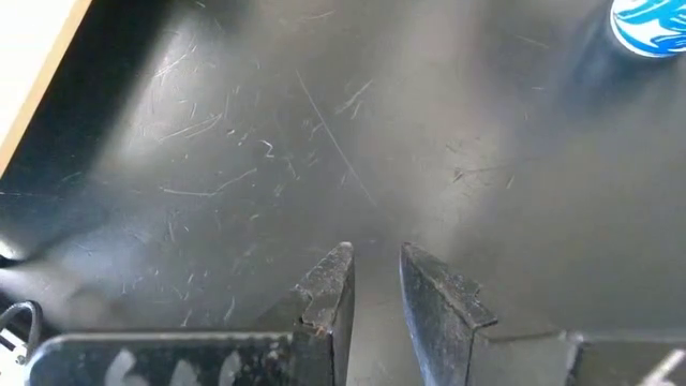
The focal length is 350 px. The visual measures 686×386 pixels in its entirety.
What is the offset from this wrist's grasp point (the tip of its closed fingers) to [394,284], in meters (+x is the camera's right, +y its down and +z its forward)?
(0.027, 0.048, 0.155)

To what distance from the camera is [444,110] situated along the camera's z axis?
26.6cm

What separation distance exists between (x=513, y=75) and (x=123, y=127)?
332 millimetres

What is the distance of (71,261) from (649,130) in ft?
1.577

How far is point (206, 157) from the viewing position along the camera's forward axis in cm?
29.6

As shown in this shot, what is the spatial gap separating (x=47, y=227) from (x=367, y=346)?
30.9 centimetres

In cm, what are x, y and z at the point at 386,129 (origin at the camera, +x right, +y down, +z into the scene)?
(3.2, -5.2, 27.2)

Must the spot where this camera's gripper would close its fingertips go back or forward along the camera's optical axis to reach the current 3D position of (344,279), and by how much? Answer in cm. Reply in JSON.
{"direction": "back", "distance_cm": 3.1}

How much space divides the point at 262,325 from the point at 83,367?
0.027 m

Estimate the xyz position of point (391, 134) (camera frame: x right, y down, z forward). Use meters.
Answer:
(0.036, -0.048, 0.272)

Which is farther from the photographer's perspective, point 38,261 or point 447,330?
point 38,261

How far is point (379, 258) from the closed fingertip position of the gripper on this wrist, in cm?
16.1

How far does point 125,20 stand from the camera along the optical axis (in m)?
0.318

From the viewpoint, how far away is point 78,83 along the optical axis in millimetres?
321

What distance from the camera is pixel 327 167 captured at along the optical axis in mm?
278

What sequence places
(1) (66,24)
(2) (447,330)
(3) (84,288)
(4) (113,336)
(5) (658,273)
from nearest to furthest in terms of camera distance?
(4) (113,336) < (2) (447,330) < (5) (658,273) < (1) (66,24) < (3) (84,288)

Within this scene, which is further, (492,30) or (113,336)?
(492,30)

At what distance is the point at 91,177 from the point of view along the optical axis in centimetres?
31.3

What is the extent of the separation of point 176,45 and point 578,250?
14.44 inches

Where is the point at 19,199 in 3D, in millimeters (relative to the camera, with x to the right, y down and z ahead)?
(-307, 4, 324)

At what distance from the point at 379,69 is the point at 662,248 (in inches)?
9.42

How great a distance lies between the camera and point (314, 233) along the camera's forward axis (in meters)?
0.277

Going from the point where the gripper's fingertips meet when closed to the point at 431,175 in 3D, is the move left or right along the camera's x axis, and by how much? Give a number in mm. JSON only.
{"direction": "right", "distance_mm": 55}

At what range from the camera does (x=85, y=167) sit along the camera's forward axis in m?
0.315

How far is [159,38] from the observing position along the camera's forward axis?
0.311 metres

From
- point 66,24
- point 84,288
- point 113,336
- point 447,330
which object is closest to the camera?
point 113,336
